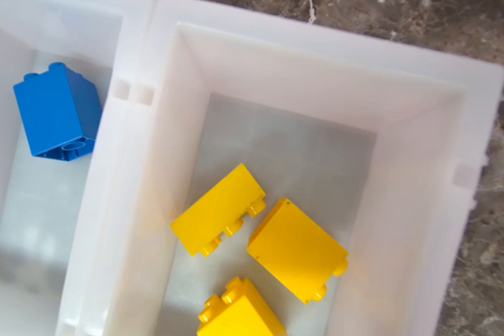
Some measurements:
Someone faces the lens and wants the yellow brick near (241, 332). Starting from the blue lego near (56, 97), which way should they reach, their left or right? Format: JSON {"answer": "left"}
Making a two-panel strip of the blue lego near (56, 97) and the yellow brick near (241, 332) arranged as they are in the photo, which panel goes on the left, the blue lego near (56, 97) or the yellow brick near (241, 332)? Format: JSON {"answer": "the blue lego"}
